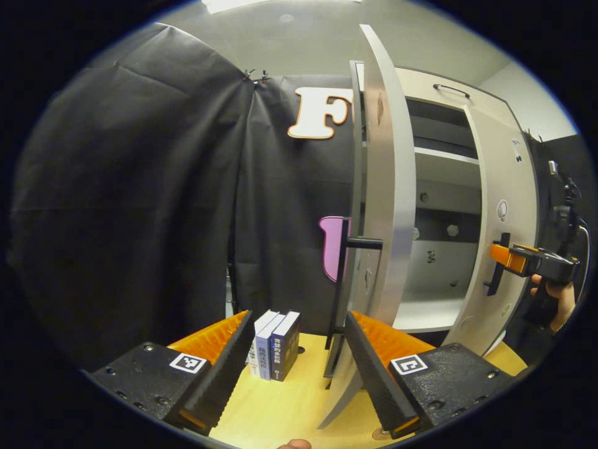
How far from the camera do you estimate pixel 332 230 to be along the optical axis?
0.688m

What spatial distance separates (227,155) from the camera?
0.602 metres

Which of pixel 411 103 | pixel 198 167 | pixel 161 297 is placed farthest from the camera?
pixel 198 167

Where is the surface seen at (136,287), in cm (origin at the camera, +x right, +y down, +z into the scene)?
(-39.5, 17.0, 34.1)

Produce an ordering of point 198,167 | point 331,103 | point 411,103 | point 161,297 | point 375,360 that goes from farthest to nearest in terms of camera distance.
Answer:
point 331,103
point 198,167
point 161,297
point 411,103
point 375,360

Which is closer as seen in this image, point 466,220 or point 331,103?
point 466,220

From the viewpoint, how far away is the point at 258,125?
2.264 ft

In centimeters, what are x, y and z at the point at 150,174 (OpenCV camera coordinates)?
(-34.9, -13.3, 35.9)

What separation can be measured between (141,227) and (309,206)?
53.5 cm

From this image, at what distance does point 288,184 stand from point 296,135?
0.715 ft

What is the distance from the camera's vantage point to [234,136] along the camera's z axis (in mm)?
615

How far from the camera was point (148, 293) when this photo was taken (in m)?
0.374

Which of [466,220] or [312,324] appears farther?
[312,324]

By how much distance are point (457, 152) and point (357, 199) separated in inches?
21.47

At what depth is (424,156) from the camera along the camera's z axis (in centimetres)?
37.3

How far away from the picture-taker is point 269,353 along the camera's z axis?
449 millimetres

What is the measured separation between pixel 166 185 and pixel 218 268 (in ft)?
1.160

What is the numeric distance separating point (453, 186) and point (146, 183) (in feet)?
2.966

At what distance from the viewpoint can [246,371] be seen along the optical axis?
502mm

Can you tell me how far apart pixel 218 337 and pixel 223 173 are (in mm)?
613

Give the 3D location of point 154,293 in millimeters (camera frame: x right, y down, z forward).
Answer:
(-381, 203, 394)

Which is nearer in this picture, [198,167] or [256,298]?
[198,167]

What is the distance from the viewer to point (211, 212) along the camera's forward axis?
1.917 ft
